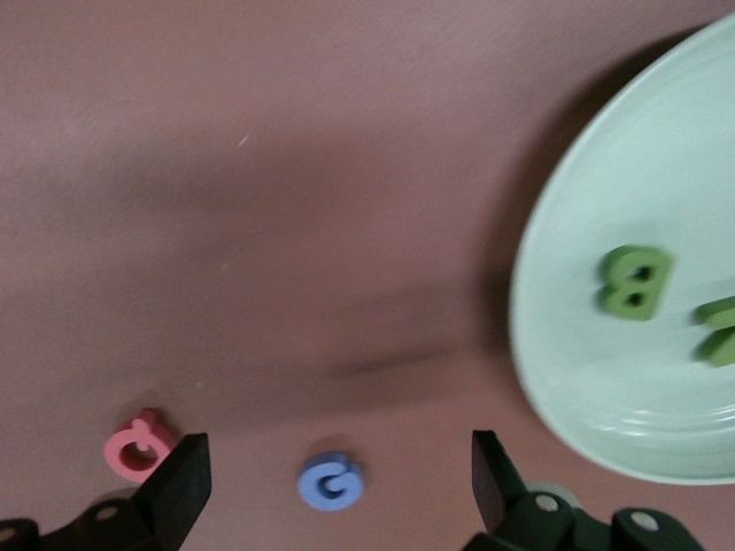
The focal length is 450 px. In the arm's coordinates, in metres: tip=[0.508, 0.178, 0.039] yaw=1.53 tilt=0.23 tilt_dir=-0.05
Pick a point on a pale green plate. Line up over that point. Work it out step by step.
Pale green plate: at (621, 387)
Going straight down, the gripper lands at: (345, 372)
Gap right in the picture ≈ 0.129 m
Gap up in the picture ≈ -0.009 m
Picture right, in the arm's axes = (cos(yaw), sin(yaw)) = (cos(1.53), sin(1.53)) = (0.041, 0.999)
Picture up, in the arm's axes = (-sin(yaw), cos(yaw)) = (-0.999, 0.041)
Move = gap right × picture right + gap up × picture up = 0.129 × (0.041, 0.999) + (-0.009) × (-0.999, 0.041) = (0.014, 0.129) m
New position = tip + move = (0.508, 0.178) + (0.014, 0.129) = (0.522, 0.307) m
Length of the move = √(0.014² + 0.129²) = 0.130 m
Already lined up (within 0.02 m)? 0.130 ≥ 0.02, so no
